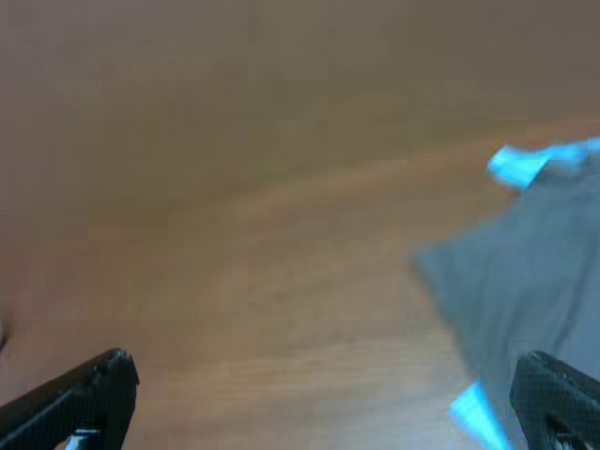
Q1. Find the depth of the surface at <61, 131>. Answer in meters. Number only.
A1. 0.731

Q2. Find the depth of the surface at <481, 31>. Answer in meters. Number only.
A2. 0.589

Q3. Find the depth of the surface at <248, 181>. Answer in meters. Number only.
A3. 0.799

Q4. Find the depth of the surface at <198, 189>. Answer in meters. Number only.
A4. 0.815

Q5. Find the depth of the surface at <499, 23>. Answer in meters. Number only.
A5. 0.578

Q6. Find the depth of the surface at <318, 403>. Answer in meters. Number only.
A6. 0.468

